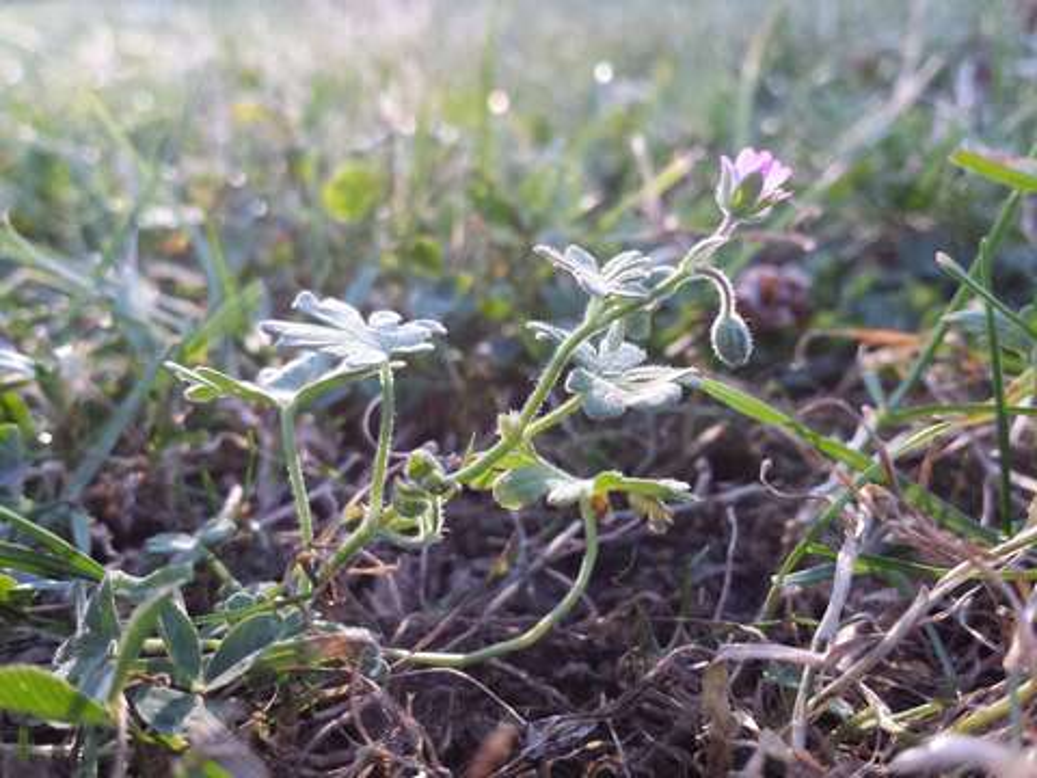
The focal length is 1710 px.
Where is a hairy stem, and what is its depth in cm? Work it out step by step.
Position in the image: (582, 336)
Edges: (452, 480), (731, 219)
Apparent size = sqrt((731 - 452)^2 + (480 - 219)^2) = 382 px
Actual size ≈ 3.8 cm
Depth = focal length * actual size / apparent size = 1710 * 3.8 / 382 = 17.0 cm
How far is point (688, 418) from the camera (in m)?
0.223
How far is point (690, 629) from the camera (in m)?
0.188
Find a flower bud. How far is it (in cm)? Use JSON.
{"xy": [750, 184], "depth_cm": 17.1}
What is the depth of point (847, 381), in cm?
23.2
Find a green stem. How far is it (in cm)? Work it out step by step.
Position in the image: (997, 390)
Edges: (984, 240), (1009, 532)
Apparent size = sqrt((1009 - 984)^2 + (532 - 240)^2) = 293 px
Actual size ≈ 3.2 cm
Depth = focal length * actual size / apparent size = 1710 * 3.2 / 293 = 18.7 cm
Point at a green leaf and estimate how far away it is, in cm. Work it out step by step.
Position in the image: (847, 457)
Edges: (698, 379), (994, 539)
Apparent size = sqrt((994 - 698)^2 + (539 - 379)^2) = 336 px
Actual size ≈ 3.8 cm
Depth = focal length * actual size / apparent size = 1710 * 3.8 / 336 = 19.3 cm
